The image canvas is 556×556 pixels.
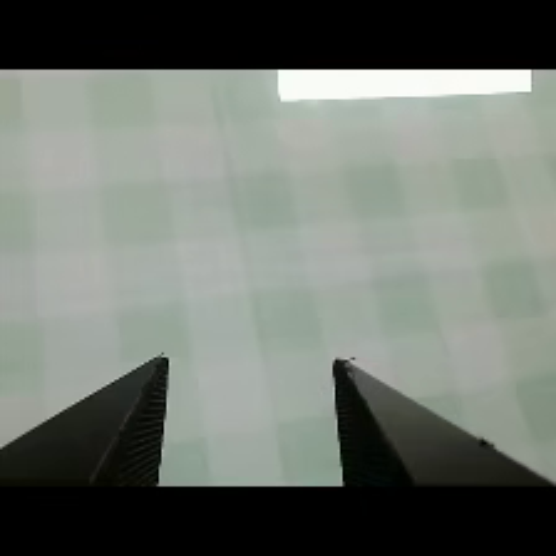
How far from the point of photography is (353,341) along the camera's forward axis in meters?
0.36

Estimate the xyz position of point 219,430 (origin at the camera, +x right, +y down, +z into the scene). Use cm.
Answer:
(-2.2, 7.9, 32.8)

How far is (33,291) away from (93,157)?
89mm

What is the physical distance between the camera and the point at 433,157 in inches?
16.24

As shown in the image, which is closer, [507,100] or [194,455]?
[194,455]

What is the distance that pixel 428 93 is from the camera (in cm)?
42.7

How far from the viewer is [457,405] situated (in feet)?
1.19

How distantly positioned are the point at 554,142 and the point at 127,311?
333 millimetres

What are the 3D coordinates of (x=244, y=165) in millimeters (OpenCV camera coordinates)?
(-9, -78, 378)

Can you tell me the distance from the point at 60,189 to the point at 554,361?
327mm

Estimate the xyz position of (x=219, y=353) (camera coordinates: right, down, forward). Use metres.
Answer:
(-0.023, 0.038, 0.341)

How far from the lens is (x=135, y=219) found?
1.156 ft

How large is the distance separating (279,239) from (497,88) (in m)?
0.21

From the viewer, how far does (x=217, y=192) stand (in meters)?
0.37

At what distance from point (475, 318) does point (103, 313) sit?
231 mm

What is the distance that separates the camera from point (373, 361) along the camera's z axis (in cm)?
36.0

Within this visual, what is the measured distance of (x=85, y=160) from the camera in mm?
356

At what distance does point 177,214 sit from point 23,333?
0.363 feet

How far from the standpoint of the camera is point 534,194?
1.387 feet
